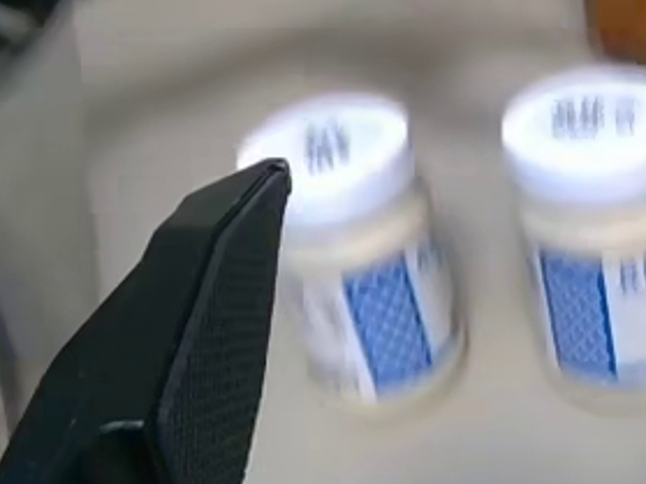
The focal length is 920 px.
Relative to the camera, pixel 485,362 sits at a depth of 12.4 in.
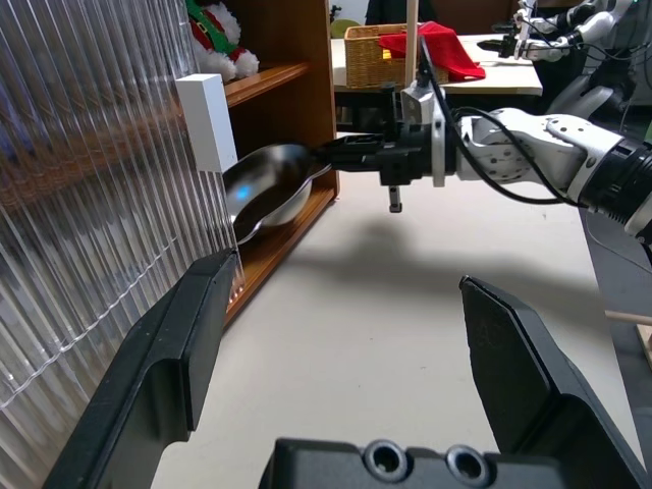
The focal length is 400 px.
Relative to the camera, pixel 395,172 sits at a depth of 14.0 in.
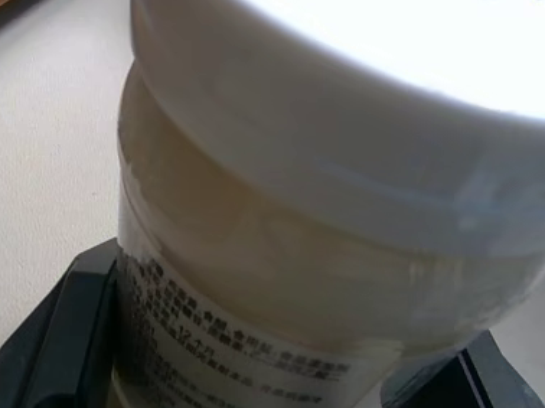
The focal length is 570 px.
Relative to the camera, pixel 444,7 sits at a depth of 2.1 in.
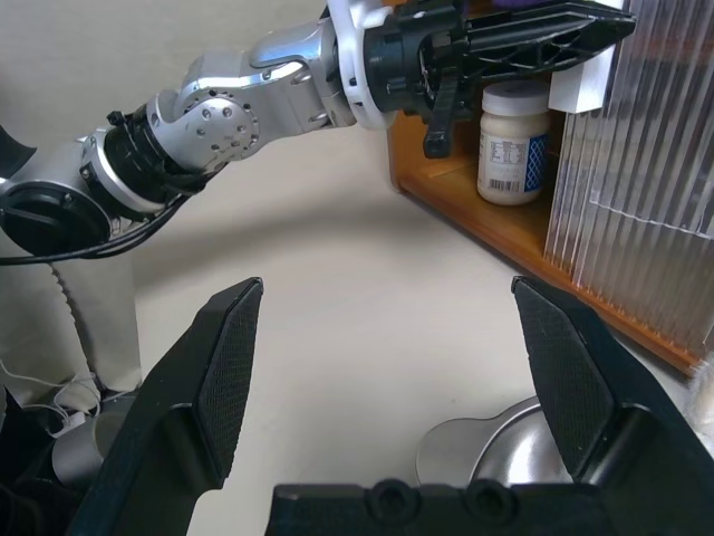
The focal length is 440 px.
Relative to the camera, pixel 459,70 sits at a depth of 8.2 in.
